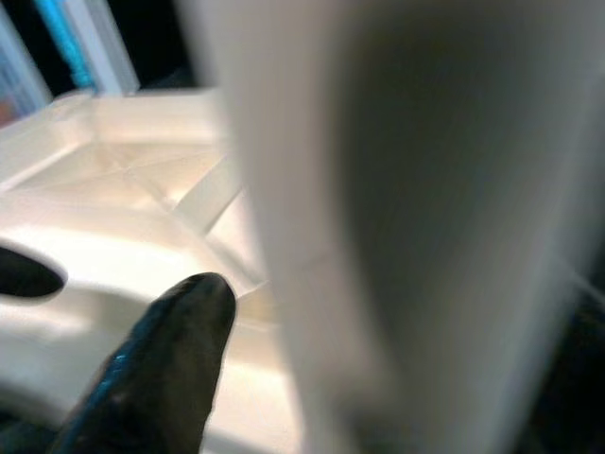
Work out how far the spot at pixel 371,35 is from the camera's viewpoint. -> Close to 12.9 cm.
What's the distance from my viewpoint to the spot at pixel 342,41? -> I'd say 13.2 cm.
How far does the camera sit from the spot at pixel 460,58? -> Somewhere near 11.8 cm.
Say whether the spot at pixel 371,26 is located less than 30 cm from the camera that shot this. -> yep
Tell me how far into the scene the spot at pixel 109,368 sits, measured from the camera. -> Roughly 8.1 cm from the viewpoint.
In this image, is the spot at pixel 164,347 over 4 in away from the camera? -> nope
